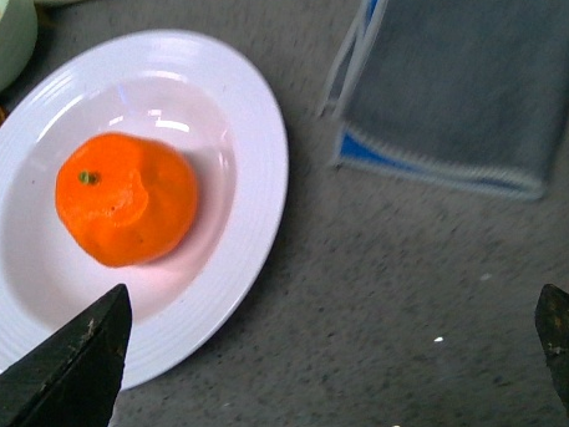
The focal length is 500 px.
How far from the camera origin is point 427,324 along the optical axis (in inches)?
9.42

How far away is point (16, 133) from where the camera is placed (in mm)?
328

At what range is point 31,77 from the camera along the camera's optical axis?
40.0cm

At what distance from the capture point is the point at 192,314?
244mm

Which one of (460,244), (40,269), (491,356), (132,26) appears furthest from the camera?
(132,26)

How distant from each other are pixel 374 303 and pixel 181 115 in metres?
0.170

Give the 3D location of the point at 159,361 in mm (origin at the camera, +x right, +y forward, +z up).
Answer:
(-59, 239, -70)

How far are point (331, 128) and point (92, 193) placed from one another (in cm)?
13.9

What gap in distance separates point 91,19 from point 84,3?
25mm

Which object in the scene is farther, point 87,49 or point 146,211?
point 87,49

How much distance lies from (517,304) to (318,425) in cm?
10.9

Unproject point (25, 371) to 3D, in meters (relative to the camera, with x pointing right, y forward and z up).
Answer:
(-0.039, 0.075, -0.024)

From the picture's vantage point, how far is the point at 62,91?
33.2 centimetres

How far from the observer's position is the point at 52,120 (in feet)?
1.075

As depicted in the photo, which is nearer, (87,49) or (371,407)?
(371,407)

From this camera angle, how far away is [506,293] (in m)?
0.233

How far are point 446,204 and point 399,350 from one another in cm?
7.8

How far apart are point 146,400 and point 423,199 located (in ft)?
0.601

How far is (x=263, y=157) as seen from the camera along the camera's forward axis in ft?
0.865

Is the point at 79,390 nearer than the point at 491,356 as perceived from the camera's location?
Yes

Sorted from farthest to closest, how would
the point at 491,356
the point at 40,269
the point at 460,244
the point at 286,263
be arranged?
the point at 40,269
the point at 286,263
the point at 460,244
the point at 491,356

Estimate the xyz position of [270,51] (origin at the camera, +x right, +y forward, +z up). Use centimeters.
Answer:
(-0.9, 33.1, 11.0)

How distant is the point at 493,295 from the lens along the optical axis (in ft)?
0.768
